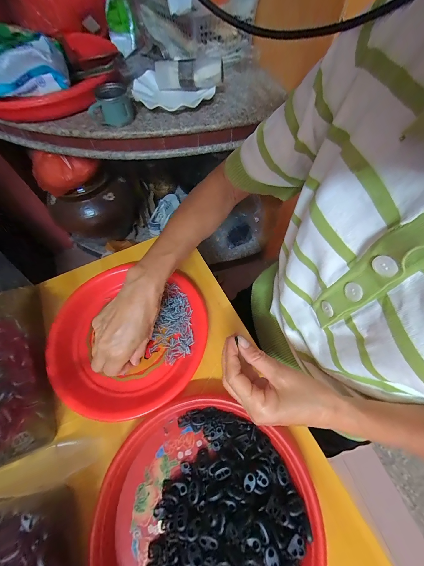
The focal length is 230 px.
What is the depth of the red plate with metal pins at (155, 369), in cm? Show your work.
Opposite edges: (46, 343), (207, 342)
Actual size ≈ 24.4 cm
Size in the image = sqrt((207 - 46)^2 + (343 - 342)^2) = 161 px
Distance from the camera = focal length * actual size / size in the image = 230 * 24.4 / 161 = 34.9 cm
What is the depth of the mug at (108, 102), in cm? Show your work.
Opposite edges: (88, 110), (135, 110)
Actual size ≈ 9.5 cm
Size in the image = 135 - 88 = 47 px
Distance from the camera = focal length * actual size / size in the image = 230 * 9.5 / 47 = 46.5 cm
